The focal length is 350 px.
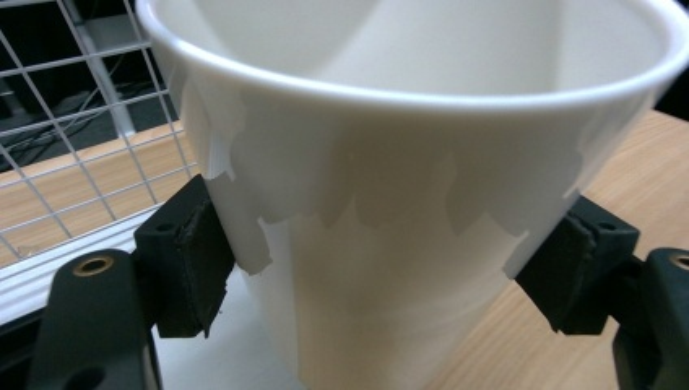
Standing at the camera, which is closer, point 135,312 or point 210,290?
point 135,312

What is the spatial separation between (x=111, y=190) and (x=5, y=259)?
0.07 meters

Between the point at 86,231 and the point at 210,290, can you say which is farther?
the point at 86,231

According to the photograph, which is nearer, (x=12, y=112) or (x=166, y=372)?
(x=166, y=372)

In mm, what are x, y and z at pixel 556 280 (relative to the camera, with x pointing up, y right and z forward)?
(-20, 49, 81)

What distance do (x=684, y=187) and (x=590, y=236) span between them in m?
0.30

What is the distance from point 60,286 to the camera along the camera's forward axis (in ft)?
0.20

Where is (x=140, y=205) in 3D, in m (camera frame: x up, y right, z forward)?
(-0.007, -0.144, 0.247)

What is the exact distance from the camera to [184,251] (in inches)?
2.78

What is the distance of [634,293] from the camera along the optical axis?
71 millimetres

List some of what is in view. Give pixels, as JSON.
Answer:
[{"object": "white paper cup", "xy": [407, 163]}]

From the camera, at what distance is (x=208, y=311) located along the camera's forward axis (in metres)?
0.08

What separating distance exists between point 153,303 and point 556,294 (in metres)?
0.09

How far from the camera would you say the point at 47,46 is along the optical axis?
1549 millimetres

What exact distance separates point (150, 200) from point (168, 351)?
4.98 inches

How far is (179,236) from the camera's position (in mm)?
71

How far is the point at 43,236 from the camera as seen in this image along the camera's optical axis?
0.739ft

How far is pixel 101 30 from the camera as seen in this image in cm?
144.5
